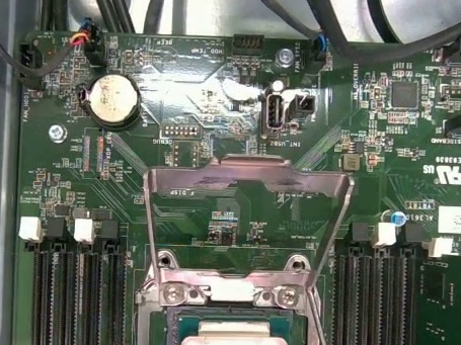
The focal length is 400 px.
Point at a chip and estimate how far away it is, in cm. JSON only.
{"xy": [403, 90], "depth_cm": 17.1}
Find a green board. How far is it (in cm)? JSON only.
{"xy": [374, 127], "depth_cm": 17.1}
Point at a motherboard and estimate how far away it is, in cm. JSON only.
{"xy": [333, 203], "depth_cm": 17.0}
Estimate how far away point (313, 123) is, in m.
0.17
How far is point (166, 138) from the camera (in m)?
0.17
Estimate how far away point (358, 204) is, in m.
0.17
